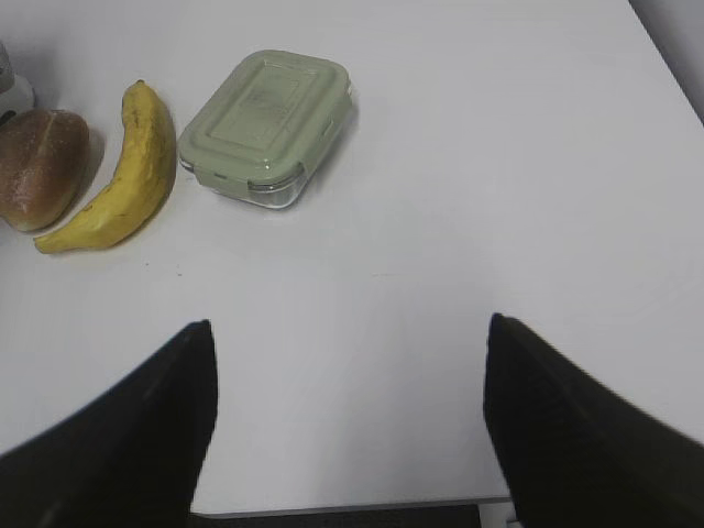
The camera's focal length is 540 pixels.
### Please verify whether the lens is less than 18 inches from the spot at pixel [680, 326]. Reply YES or NO.
YES.

### the depth at the spot at pixel [389, 464]? (Unit: inches)
12.7

### Tell me the distance from the camera to the spot at pixel [136, 34]. (Unit: inches)
22.8

### What distance separates the spot at pixel [680, 326] from the spot at pixel [89, 209]? (Unit: inches)
16.5

